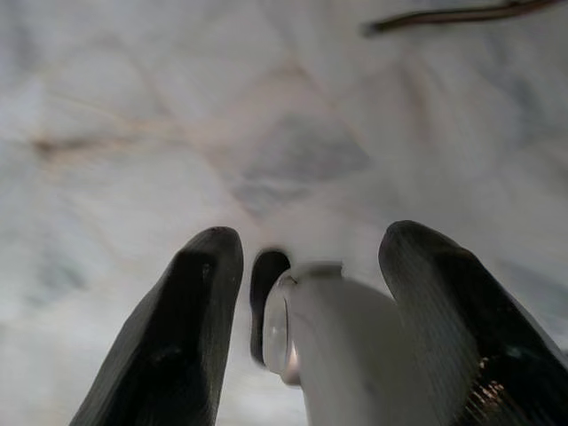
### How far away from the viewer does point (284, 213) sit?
Somewhere near 667 mm.

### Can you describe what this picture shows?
Two dark gripper fingers are on either side of a pale, smooth object above a blurry, marble-like surface, with a thin brown item near the top right.

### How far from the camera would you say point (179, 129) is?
About 688 mm.

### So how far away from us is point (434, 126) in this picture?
The camera is 766 mm from point (434, 126).

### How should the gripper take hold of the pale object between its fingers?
Close both fingers slowly and evenly on its sides, since its surface looks smooth and could slip.

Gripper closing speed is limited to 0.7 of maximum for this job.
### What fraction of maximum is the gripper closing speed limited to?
It is limited to 0.7 of maximum.

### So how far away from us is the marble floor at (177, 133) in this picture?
685 mm or so.

